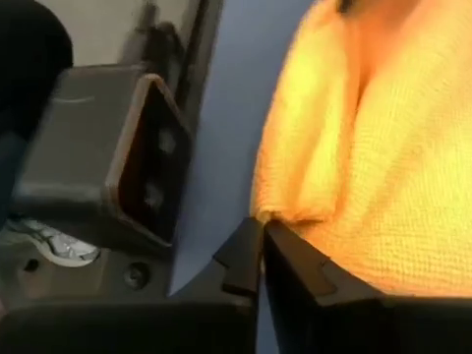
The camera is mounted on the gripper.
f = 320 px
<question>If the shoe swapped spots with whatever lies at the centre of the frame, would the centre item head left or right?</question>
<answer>left</answer>
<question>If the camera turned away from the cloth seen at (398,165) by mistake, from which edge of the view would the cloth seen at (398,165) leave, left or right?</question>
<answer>right</answer>
